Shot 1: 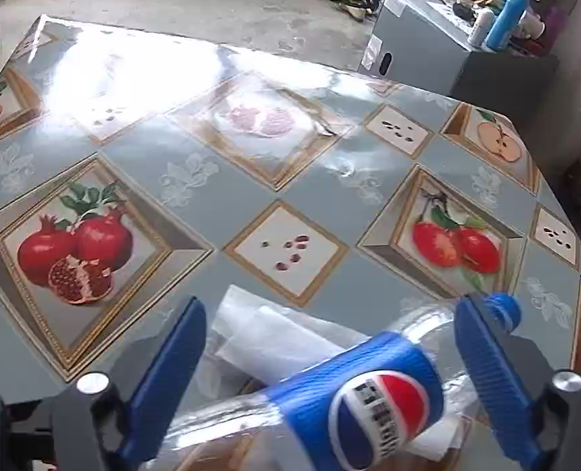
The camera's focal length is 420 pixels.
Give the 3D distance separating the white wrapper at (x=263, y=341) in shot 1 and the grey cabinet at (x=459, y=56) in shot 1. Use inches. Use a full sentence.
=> A string stretched from the white wrapper at (x=263, y=341) in shot 1 to the grey cabinet at (x=459, y=56) in shot 1 would measure 36.9 inches.
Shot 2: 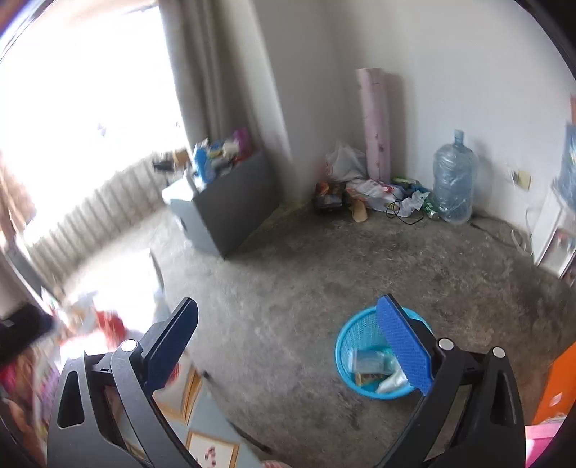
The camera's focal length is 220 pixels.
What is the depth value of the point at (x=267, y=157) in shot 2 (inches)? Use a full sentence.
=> The point at (x=267, y=157) in shot 2 appears at a camera distance of 56.2 inches.
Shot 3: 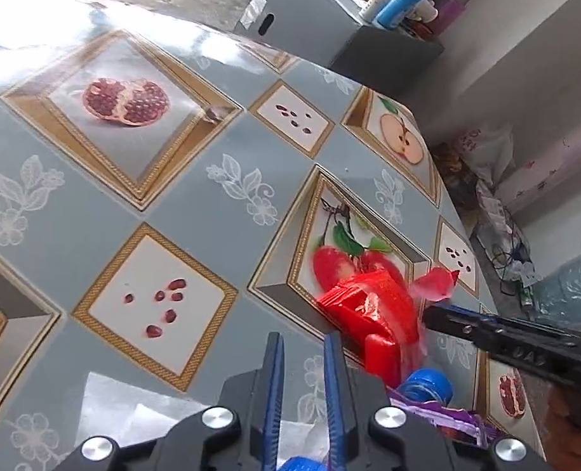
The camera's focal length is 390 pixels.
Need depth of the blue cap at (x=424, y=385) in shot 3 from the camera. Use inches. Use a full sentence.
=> The image puts the blue cap at (x=424, y=385) in shot 3 at a depth of 7.7 inches.
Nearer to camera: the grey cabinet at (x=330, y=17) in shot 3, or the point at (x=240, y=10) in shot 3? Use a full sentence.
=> Weighing the grey cabinet at (x=330, y=17) in shot 3 against the point at (x=240, y=10) in shot 3 for camera distance, the nearer is the grey cabinet at (x=330, y=17) in shot 3.
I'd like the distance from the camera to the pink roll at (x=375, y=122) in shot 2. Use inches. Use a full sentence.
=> Seen from the camera, the pink roll at (x=375, y=122) in shot 2 lies at a depth of 43.3 inches.
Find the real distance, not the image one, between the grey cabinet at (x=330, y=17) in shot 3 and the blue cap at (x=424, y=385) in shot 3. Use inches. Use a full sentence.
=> The grey cabinet at (x=330, y=17) in shot 3 and the blue cap at (x=424, y=385) in shot 3 are 36.1 inches apart.
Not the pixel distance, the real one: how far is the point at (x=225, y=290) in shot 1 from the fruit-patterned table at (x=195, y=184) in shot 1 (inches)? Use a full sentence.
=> The point at (x=225, y=290) in shot 1 and the fruit-patterned table at (x=195, y=184) in shot 1 sit about 3.7 inches from each other.
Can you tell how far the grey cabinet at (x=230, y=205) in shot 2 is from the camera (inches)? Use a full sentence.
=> The depth of the grey cabinet at (x=230, y=205) in shot 2 is 45.0 inches.
